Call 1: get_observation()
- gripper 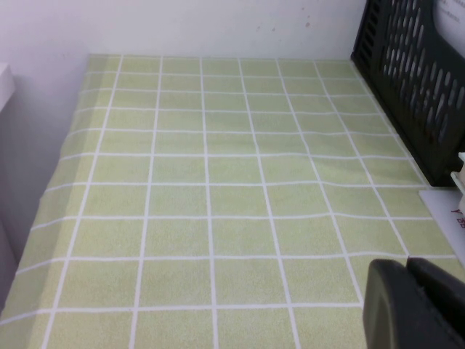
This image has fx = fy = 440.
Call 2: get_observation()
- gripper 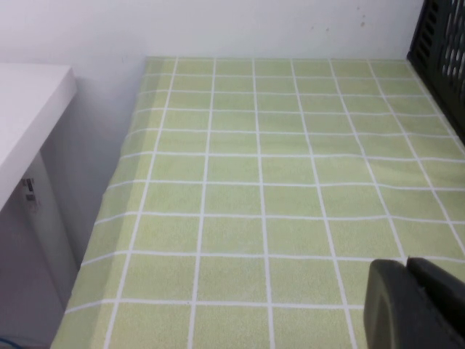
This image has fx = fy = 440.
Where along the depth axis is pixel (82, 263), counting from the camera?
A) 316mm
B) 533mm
A
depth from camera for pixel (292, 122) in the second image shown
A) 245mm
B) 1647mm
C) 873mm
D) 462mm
D
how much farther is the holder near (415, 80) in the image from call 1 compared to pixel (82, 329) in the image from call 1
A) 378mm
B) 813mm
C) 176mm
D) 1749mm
C
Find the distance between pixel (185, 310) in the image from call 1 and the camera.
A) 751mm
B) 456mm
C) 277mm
C
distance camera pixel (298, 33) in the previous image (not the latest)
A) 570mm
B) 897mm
A
